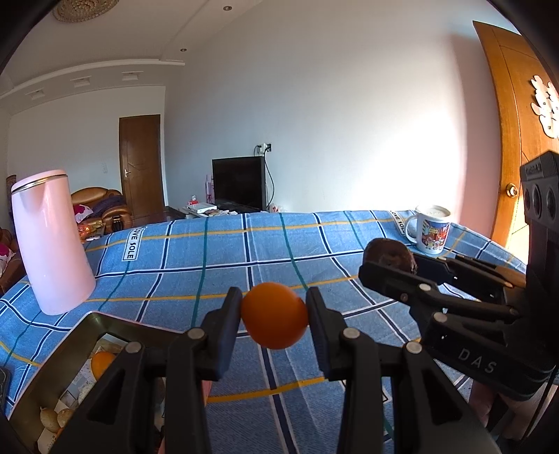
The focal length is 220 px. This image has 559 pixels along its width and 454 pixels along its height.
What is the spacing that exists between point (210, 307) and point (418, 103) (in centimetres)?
133.8

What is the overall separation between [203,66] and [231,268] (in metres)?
3.083

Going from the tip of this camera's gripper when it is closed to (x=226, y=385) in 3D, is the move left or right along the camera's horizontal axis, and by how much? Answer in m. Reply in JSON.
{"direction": "left", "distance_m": 0.041}

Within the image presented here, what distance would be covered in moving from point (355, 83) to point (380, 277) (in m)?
1.416

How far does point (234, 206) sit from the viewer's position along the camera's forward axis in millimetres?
1971

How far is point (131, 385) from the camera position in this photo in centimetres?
4.4

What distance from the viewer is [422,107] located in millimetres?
793

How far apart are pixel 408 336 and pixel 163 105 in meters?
4.872

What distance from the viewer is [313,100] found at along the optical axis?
1.269 meters

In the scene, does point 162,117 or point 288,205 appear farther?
point 162,117

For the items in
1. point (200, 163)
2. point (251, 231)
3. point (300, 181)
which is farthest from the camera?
point (200, 163)

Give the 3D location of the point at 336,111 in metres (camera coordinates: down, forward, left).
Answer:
(-0.838, 1.183, -0.419)

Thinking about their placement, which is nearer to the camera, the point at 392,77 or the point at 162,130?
the point at 392,77

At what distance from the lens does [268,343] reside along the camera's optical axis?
104 mm

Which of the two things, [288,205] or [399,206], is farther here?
[288,205]

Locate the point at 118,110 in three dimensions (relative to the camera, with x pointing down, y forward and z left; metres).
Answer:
(-2.426, 2.683, 2.935)

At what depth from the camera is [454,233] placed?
1.303 feet

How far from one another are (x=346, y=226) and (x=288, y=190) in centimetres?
128.5

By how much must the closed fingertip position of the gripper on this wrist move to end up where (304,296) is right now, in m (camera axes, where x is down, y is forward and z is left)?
(0.044, 0.154, -0.042)

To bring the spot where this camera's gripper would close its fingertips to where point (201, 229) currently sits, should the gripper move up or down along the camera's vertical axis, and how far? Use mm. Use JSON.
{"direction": "up", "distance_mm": 53}

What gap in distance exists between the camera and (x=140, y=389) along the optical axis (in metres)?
0.046

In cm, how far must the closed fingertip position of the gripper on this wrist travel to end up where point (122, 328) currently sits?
16.4

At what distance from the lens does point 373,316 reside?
237 millimetres

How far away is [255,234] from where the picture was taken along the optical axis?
1.348 ft

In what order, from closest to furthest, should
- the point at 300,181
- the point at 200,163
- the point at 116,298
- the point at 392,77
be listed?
the point at 116,298 → the point at 392,77 → the point at 300,181 → the point at 200,163

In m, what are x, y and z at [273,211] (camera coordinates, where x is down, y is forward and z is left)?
(-0.218, 1.682, 0.000)

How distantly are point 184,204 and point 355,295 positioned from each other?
3585mm
